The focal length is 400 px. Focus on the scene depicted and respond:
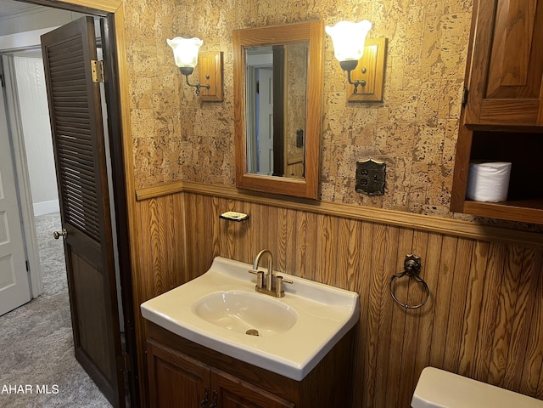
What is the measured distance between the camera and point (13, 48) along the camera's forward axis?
9.55ft

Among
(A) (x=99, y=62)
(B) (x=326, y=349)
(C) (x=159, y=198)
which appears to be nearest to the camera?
(B) (x=326, y=349)

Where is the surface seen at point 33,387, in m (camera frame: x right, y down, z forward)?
(-1.42, 1.09, 2.41)

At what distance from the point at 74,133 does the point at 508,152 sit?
1924 millimetres

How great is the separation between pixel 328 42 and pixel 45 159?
5369 mm

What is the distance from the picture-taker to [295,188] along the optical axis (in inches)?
69.3

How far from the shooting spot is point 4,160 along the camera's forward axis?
304cm

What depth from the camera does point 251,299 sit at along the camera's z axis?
6.11 ft

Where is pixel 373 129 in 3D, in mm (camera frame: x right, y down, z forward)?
(394, -286, 1556)

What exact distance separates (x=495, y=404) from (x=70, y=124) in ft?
7.20

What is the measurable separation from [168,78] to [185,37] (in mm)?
220

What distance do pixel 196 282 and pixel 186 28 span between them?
49.7 inches

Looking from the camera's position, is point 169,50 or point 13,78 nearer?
point 169,50

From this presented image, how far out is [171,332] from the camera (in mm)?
1683

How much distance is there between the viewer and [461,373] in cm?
154

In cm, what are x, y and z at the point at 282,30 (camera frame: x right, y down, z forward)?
(4, -71, 166)

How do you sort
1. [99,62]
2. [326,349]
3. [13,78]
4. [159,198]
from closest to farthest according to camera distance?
1. [326,349]
2. [99,62]
3. [159,198]
4. [13,78]

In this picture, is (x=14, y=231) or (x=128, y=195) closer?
(x=128, y=195)

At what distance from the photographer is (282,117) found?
1.76 meters

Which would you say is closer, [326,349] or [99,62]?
[326,349]

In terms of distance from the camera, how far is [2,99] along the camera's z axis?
2990 millimetres

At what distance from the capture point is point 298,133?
171cm

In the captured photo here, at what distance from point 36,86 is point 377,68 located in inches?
214
